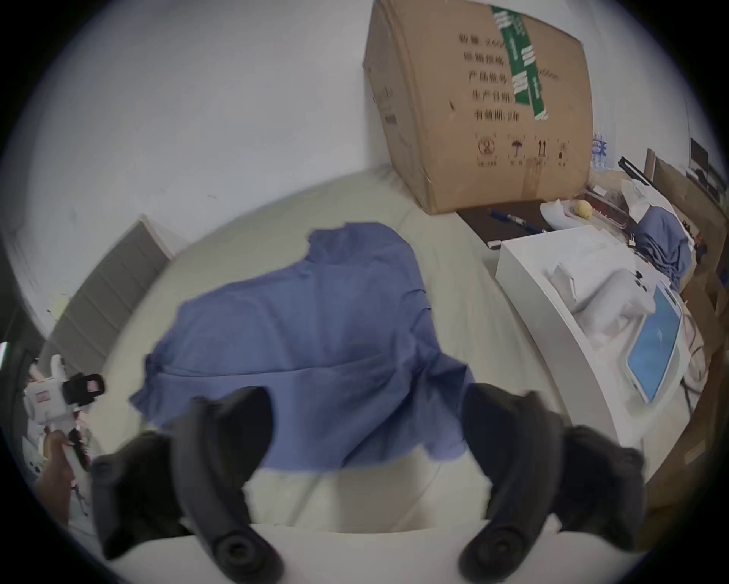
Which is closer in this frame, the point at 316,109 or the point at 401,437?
the point at 401,437

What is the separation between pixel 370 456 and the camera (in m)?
0.17

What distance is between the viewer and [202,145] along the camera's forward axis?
0.70 m

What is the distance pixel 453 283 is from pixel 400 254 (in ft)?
0.33

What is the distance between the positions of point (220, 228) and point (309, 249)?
0.93 metres

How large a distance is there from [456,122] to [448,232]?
0.734ft

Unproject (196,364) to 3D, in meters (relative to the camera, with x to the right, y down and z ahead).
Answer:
(-0.319, 0.137, 0.315)

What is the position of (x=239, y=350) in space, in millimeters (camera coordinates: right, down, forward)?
(-208, 97, 313)

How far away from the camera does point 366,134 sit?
791 millimetres

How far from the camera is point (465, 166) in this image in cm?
36.8

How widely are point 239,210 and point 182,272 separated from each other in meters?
0.45

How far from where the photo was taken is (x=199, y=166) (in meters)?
0.77

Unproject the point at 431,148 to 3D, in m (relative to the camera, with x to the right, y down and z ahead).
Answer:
(0.130, -0.279, 0.347)

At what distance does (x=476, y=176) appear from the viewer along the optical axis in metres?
0.38

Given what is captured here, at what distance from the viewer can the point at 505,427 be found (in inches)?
2.23

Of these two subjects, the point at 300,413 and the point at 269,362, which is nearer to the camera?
the point at 300,413

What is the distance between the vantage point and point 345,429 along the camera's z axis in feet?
0.62

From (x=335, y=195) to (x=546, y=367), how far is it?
29.11 inches

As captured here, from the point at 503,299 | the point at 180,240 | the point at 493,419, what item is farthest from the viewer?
the point at 180,240

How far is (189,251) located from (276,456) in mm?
1241

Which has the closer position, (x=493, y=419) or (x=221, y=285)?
(x=493, y=419)

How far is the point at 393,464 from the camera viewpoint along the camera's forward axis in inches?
6.33

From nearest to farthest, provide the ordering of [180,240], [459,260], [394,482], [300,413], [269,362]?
[394,482], [300,413], [269,362], [459,260], [180,240]
